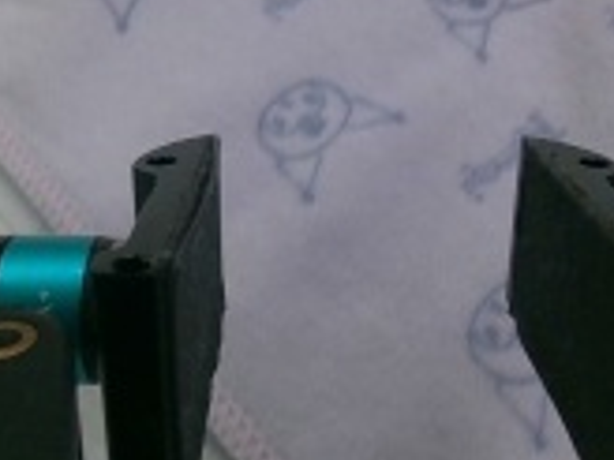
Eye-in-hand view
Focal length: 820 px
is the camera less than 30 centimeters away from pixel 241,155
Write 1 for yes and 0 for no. 1
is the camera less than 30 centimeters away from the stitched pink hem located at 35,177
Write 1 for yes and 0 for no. 1
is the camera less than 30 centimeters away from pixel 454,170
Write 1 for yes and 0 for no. 1
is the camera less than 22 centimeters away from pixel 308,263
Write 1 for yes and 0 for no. 1
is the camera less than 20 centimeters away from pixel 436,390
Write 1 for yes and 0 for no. 1
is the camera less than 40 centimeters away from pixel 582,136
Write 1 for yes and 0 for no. 1
